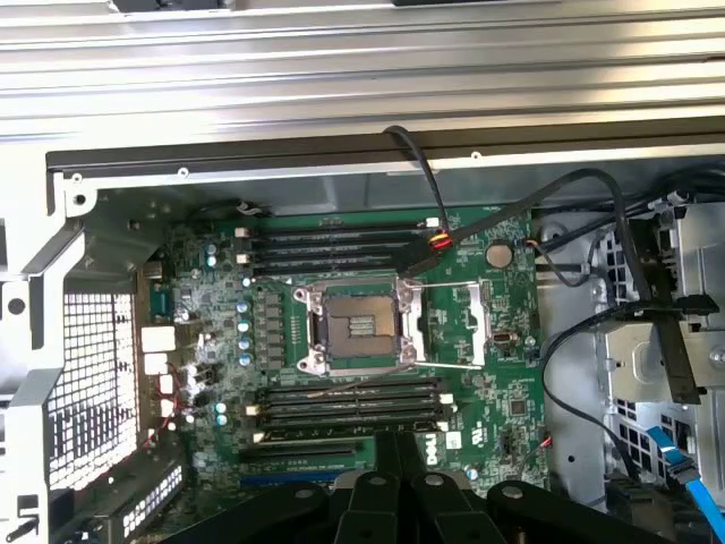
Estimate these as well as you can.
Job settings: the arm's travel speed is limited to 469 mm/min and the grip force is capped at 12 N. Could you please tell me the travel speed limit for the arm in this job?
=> The arm's travel speed limit is 469 mm/min.
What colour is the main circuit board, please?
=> The main circuit board is green.
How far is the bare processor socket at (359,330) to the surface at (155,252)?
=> 171 mm
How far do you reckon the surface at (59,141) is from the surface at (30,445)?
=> 285 mm
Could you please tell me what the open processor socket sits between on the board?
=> The processor socket sits between two groups of long black memory slots.
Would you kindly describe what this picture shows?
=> The picture looks down into an open metal computer case holding a green Dell motherboard with an open processor socket, long black slots and loose cables, with a dark gripper at the bottom edge.
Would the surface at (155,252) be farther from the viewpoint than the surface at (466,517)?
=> yep
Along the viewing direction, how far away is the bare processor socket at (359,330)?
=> 357 mm
